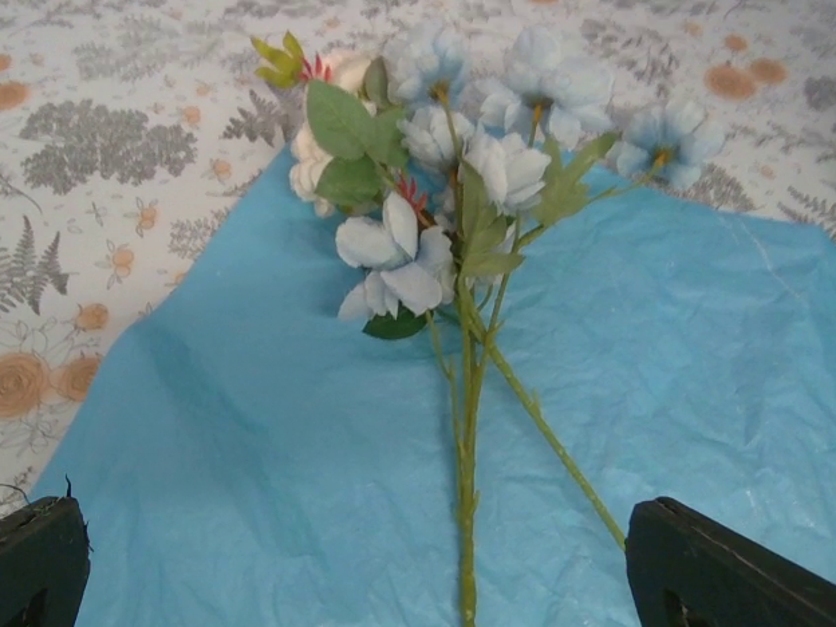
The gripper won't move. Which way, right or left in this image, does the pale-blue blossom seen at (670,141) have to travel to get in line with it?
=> Left.
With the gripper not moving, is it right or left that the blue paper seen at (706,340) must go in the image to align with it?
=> Left.
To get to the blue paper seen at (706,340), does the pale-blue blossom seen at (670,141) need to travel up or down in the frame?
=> Down.
